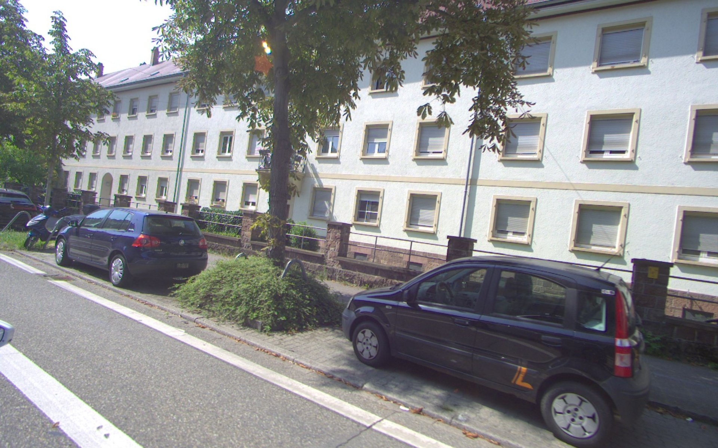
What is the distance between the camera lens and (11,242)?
10289 millimetres

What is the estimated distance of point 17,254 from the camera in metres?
9.49

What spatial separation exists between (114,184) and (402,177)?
83.6 feet

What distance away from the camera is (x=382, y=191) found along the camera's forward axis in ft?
54.8

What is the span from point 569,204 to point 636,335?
1080cm

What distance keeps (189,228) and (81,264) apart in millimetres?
3164

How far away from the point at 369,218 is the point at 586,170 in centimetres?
873

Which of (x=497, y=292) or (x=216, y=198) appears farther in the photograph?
(x=216, y=198)

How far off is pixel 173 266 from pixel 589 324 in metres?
6.99

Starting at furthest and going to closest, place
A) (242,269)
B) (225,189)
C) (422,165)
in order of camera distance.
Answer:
1. (225,189)
2. (422,165)
3. (242,269)

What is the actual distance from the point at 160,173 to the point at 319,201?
14.6 metres

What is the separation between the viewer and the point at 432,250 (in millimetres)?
15280

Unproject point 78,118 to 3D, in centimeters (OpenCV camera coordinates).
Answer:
(-900, -353, 1177)

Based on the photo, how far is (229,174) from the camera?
22.3 metres

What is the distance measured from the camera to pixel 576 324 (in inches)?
133

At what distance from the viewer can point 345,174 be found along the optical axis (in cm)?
1785

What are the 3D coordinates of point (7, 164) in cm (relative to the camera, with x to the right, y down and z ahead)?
(-3068, -580, 3204)

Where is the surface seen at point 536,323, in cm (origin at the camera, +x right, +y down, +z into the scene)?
(227, 112, 479)

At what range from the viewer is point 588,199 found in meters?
12.5

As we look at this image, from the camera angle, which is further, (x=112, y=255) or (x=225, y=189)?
(x=225, y=189)

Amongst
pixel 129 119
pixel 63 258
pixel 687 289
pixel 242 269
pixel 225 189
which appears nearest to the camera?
pixel 242 269

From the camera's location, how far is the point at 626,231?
11.9 m

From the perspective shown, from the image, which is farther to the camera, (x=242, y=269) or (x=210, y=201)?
(x=210, y=201)
